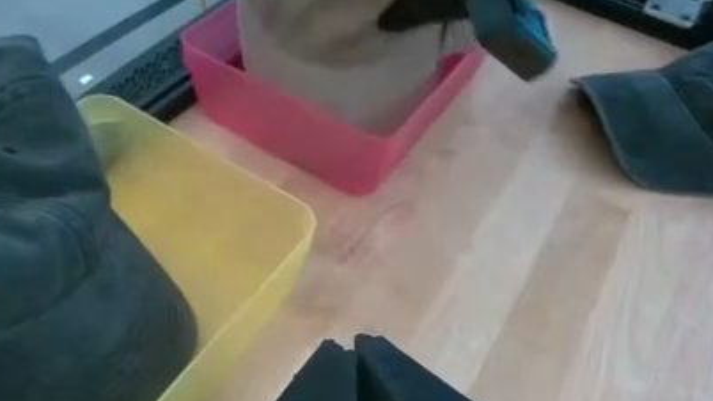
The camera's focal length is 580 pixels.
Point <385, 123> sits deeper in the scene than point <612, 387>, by 7.8 cm.
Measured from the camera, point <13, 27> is 188.9 cm away.
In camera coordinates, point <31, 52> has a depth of 29.8 cm.
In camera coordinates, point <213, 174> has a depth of 36.7 cm.
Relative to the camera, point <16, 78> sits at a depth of 28.7 cm.
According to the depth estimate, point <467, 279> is 41.2 cm from the camera.
